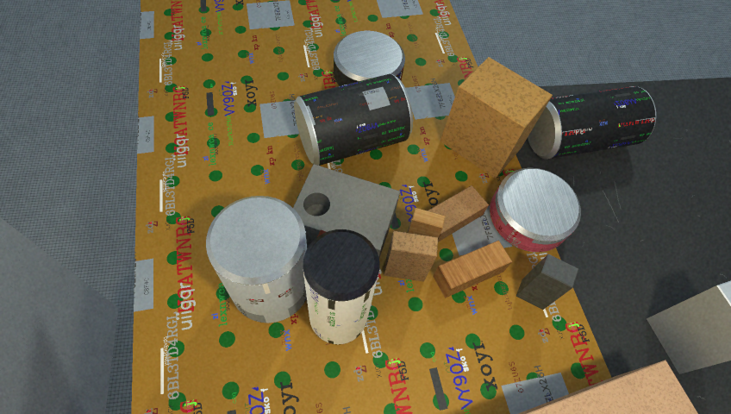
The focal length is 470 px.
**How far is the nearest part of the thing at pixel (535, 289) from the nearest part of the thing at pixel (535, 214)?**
3 cm

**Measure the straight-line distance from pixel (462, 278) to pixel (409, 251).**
7 cm

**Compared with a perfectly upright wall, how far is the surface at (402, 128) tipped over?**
17°

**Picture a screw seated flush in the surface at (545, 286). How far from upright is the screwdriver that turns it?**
90°

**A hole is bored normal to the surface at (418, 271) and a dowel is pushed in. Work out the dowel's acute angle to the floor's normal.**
90°

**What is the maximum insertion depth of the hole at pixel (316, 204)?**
2 cm

